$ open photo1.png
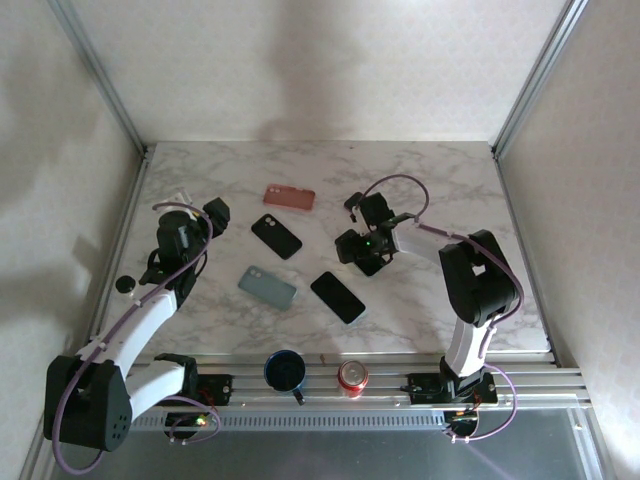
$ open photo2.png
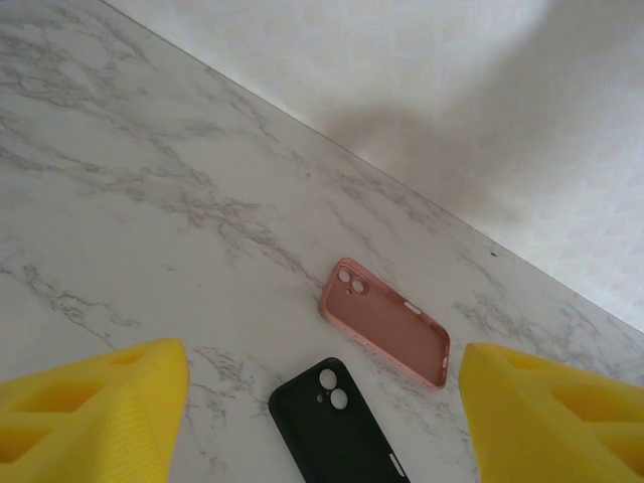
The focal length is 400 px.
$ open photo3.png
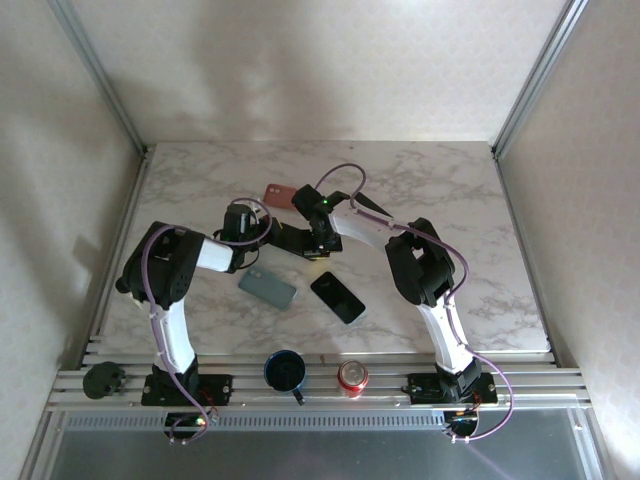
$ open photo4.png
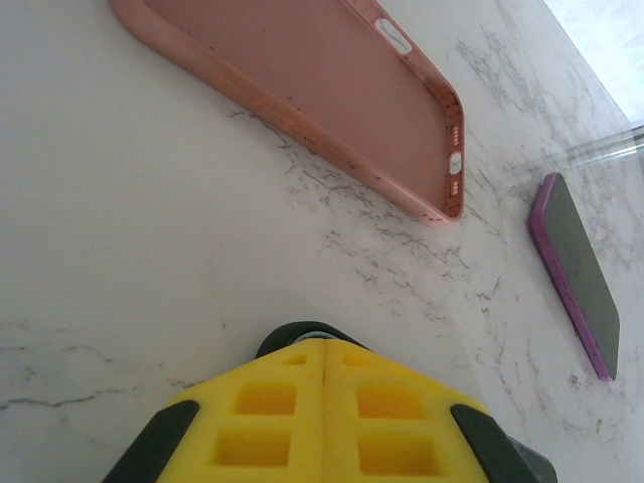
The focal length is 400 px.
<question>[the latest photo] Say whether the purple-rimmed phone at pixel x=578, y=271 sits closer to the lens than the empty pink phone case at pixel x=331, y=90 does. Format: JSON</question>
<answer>{"estimate": false}</answer>
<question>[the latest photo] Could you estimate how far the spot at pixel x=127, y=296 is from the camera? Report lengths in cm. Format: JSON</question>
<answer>{"estimate_cm": 8.6}</answer>
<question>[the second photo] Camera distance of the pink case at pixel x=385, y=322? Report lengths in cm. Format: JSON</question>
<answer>{"estimate_cm": 39.2}</answer>
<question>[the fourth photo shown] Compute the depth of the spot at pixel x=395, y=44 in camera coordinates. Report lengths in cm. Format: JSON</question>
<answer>{"estimate_cm": 17.4}</answer>
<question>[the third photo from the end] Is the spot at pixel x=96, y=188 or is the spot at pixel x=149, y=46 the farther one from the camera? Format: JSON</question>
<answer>{"estimate": "spot at pixel x=149, y=46"}</answer>
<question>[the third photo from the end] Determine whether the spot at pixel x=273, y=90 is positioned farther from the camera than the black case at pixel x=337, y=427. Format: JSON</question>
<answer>{"estimate": true}</answer>
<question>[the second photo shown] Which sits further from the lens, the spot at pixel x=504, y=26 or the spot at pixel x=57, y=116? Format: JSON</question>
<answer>{"estimate": "spot at pixel x=504, y=26"}</answer>
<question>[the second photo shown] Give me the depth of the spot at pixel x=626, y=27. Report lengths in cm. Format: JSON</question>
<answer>{"estimate_cm": 37.8}</answer>
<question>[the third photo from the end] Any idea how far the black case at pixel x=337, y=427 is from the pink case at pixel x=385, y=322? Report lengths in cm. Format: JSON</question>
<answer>{"estimate_cm": 12.1}</answer>
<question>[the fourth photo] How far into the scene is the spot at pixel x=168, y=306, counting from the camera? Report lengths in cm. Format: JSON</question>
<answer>{"estimate_cm": 9.1}</answer>
